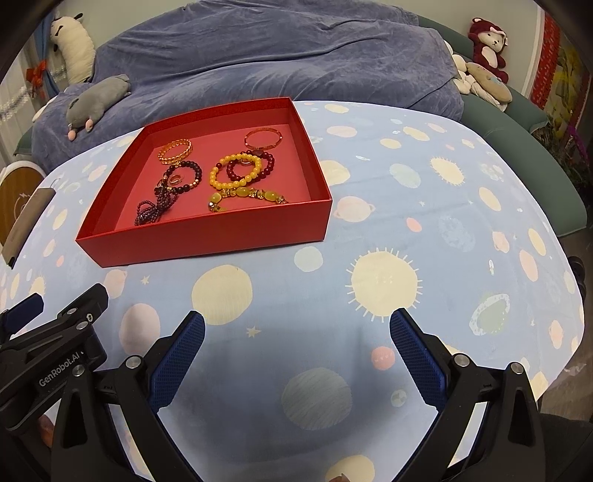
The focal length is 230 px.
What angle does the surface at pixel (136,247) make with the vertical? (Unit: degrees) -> 0
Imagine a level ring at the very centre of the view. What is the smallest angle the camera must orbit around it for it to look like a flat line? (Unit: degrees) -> 55
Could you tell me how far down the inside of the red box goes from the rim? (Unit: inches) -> 1.9
